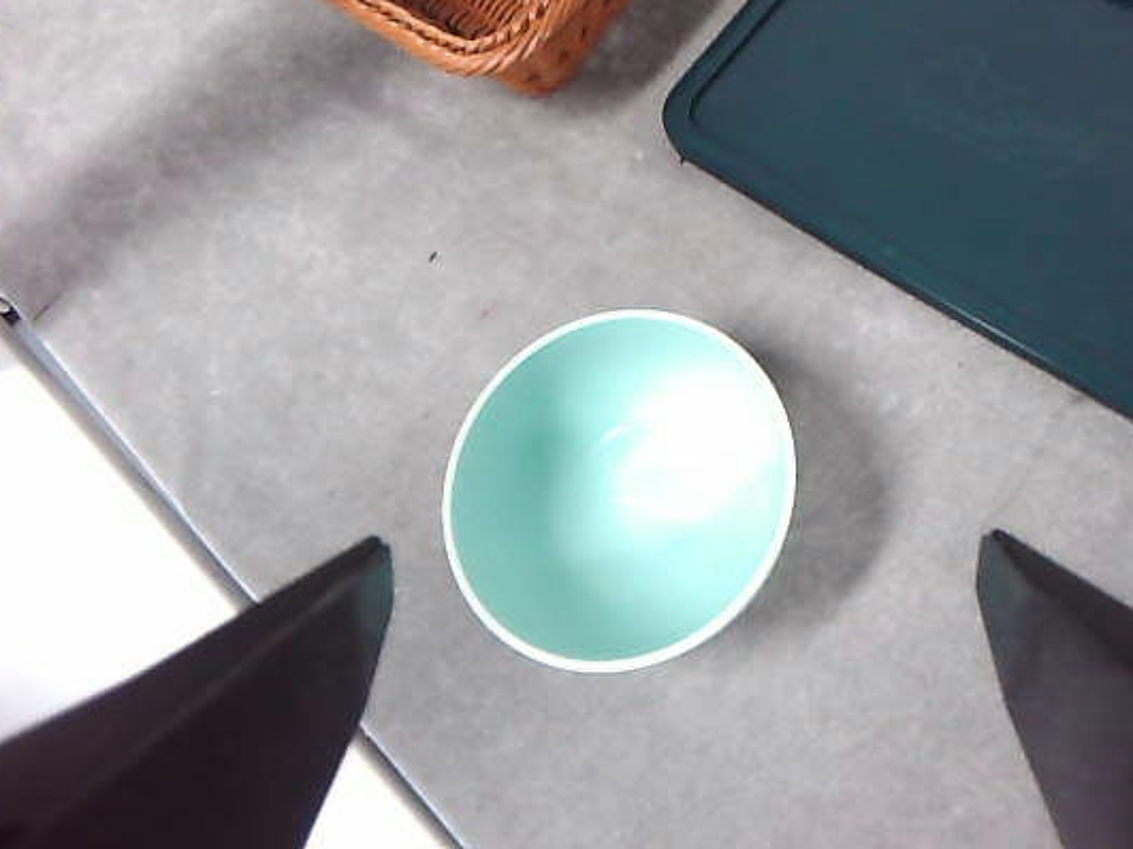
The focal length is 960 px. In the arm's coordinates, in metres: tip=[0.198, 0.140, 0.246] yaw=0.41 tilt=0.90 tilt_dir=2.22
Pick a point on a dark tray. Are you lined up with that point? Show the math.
Dark tray: at (1097, 165)
Spot straight below the gripper: (876, 745)
Offset right in the picture ≈ 0.101 m
Offset up in the picture ≈ 0.203 m
Picture right, in the arm's axes = (cos(yaw), sin(yaw)) = (cos(0.41), sin(0.41)) = (0.917, 0.399)
Picture up, in the arm's axes = (-sin(yaw), cos(yaw)) = (-0.399, 0.917)
Move = offset right × picture right + offset up × picture up = 0.101 × (0.917, 0.399) + 0.203 × (-0.399, 0.917) = (0.012, 0.226) m
New position = tip + move = (0.198, 0.140) + (0.012, 0.226) = (0.210, 0.366) m
Length of the move = √(0.012² + 0.226²) = 0.226 m
Lined up (within 0.02 m)? 0.226 ≥ 0.02, so no
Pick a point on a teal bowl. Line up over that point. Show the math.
Teal bowl: at (621, 470)
Spot straight below the gripper: (876, 745)
Offset right in the picture ≈ -0.089 m
Offset up in the picture ≈ 0.099 m
Picture right, in the arm's axes = (cos(yaw), sin(yaw)) = (cos(0.41), sin(0.41)) = (0.917, 0.399)
Picture up, in the arm's axes = (-sin(yaw), cos(yaw)) = (-0.399, 0.917)
Move = offset right × picture right + offset up × picture up = -0.089 × (0.917, 0.399) + 0.099 × (-0.399, 0.917) = (-0.121, 0.055) m
New position = tip + move = (0.198, 0.140) + (-0.121, 0.055) = (0.077, 0.195) m
Length of the move = √((-0.121)² + 0.055²) = 0.133 m
Lined up to begin with (within 0.02 m)? 0.133 ≥ 0.02, so no
